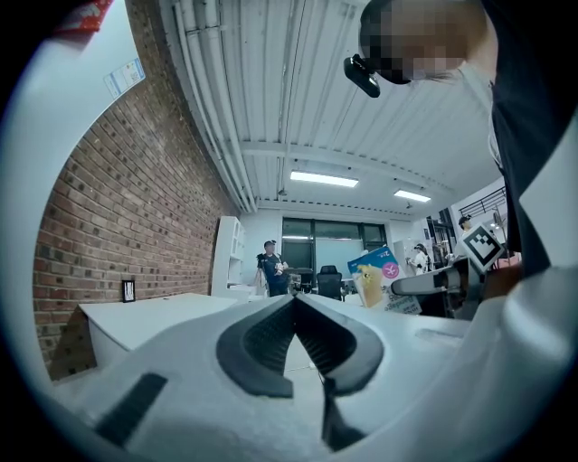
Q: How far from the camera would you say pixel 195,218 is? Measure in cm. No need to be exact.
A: 153 centimetres
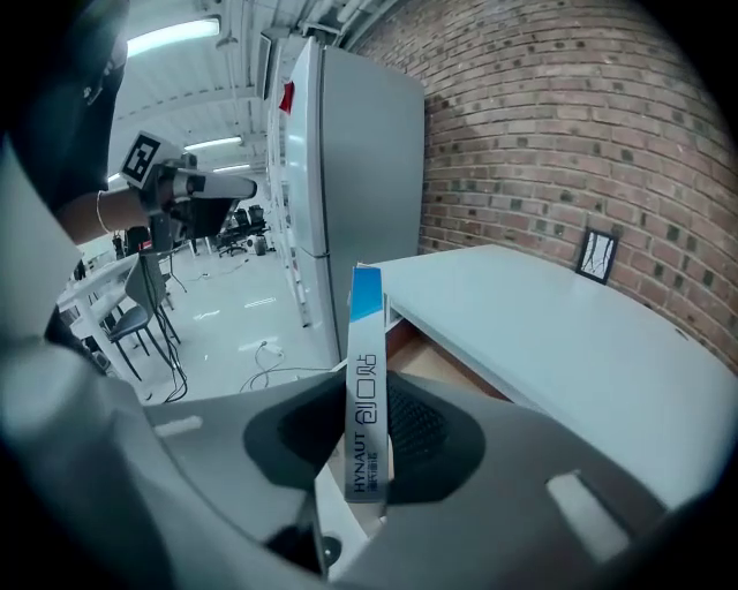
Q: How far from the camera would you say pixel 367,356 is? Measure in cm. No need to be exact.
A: 10 centimetres
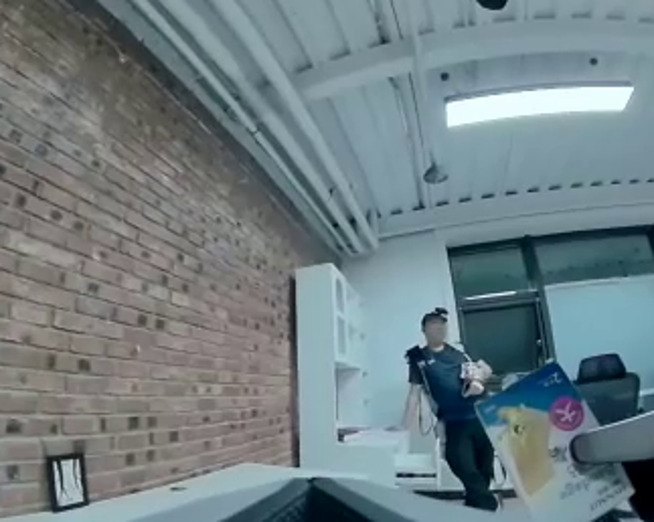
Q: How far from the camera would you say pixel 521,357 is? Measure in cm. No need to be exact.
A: 270 centimetres
